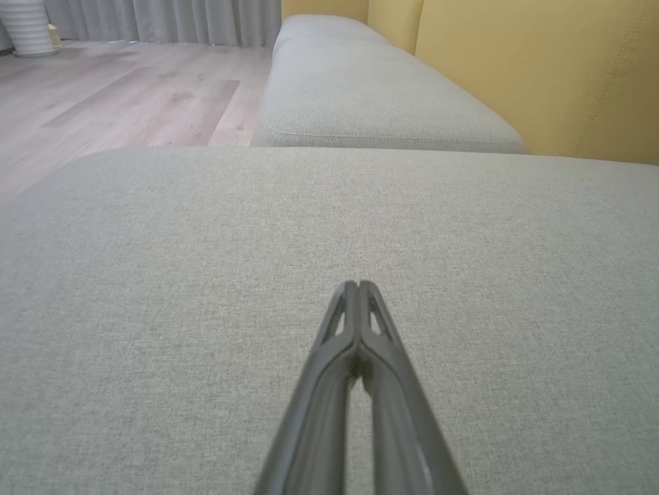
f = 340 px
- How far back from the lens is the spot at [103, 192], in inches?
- approx. 14 inches
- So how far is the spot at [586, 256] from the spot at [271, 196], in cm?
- approx. 30 centimetres
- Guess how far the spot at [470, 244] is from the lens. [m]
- approx. 0.28 metres
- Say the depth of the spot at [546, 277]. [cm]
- approx. 25 centimetres
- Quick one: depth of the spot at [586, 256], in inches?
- approx. 11 inches
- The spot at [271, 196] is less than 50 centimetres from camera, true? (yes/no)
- yes
